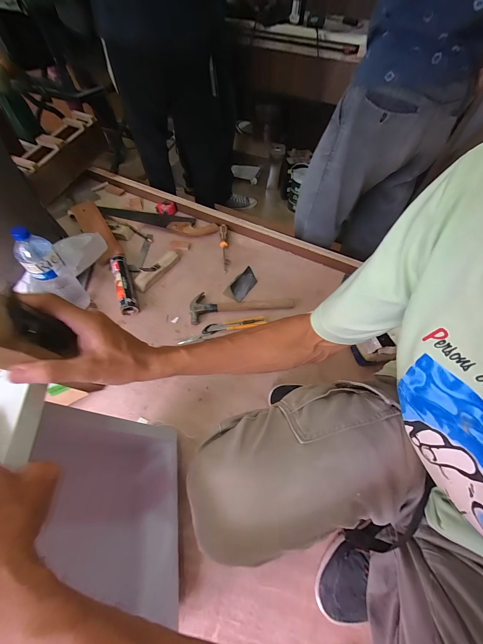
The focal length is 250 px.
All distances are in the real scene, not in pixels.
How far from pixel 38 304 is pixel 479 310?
37.4 centimetres

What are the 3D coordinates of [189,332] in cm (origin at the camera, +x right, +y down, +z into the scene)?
(-15.2, 3.2, 73.4)

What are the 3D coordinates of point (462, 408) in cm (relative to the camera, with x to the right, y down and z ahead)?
(19.2, 7.5, 21.6)

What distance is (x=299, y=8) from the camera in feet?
3.464

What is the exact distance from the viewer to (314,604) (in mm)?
440

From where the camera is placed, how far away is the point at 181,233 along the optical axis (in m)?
0.949

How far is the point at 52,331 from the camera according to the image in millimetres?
244

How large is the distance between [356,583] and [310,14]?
1878mm

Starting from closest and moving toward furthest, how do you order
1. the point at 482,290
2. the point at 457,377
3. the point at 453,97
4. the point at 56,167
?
1. the point at 482,290
2. the point at 457,377
3. the point at 453,97
4. the point at 56,167

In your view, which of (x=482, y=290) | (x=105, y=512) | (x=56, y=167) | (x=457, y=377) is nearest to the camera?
(x=482, y=290)

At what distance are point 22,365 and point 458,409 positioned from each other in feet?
1.275

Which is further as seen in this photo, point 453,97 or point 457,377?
point 453,97

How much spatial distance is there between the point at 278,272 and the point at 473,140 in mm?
1419

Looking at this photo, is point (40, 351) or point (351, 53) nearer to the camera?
point (40, 351)

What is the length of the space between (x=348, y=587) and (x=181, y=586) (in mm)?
288

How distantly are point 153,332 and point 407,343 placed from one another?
63.0 cm

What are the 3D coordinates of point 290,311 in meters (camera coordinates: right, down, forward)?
(0.153, -0.034, 0.787)

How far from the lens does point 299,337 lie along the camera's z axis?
36.4cm

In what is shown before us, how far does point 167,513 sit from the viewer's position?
18.05 inches

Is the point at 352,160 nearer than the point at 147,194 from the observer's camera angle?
Yes

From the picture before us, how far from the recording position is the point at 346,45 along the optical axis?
102.5 centimetres

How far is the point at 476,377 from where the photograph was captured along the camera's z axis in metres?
0.199

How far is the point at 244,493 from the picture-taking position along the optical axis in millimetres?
216
